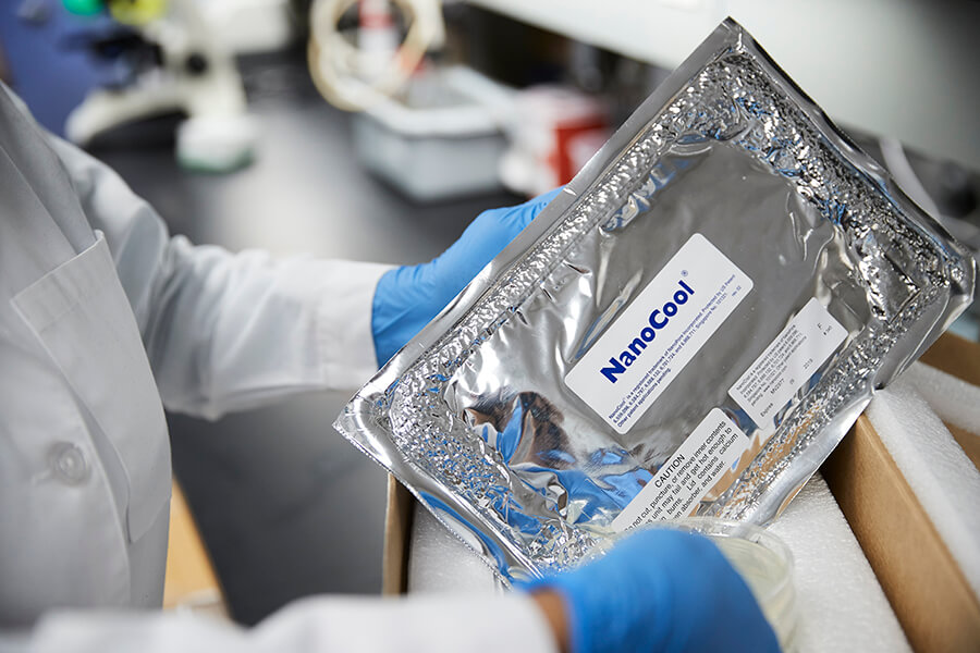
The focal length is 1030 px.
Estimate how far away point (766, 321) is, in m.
0.501
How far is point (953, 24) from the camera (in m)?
0.607
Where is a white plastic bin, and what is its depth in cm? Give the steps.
Position in the image: (437, 135)
Opposite edges: (359, 158), (511, 109)
Span in pixels = sqrt((511 - 359)^2 + (158 - 109)^2) = 160 px
Real span ≈ 25.4 cm
Distance = focal length * real span / span in pixels = 1030 * 25.4 / 160 = 163.5 cm
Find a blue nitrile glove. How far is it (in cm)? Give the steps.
Position in the image: (443, 275)
Opposite edges: (374, 334), (559, 188)
Span in pixels = sqrt((559 - 374)^2 + (334 - 188)^2) = 236 px
Real span ≈ 14.1 cm
Distance = focal length * real span / span in pixels = 1030 * 14.1 / 236 = 61.5 cm
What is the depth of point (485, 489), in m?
0.497
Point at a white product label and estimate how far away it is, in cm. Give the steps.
Position in the image: (659, 334)
Opposite edges: (591, 408), (726, 258)
Span in pixels = sqrt((726 - 591)^2 + (408 - 258)^2) = 202 px
Real span ≈ 9.6 cm
Distance = focal length * real span / span in pixels = 1030 * 9.6 / 202 = 49.0 cm
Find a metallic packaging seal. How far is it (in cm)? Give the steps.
Position in the image: (666, 324)
Opposite edges: (423, 499), (884, 172)
Span in pixels = sqrt((884 - 423)^2 + (499 - 172)^2) = 565 px
Real span ≈ 27.2 cm
Distance = focal length * real span / span in pixels = 1030 * 27.2 / 565 = 49.6 cm
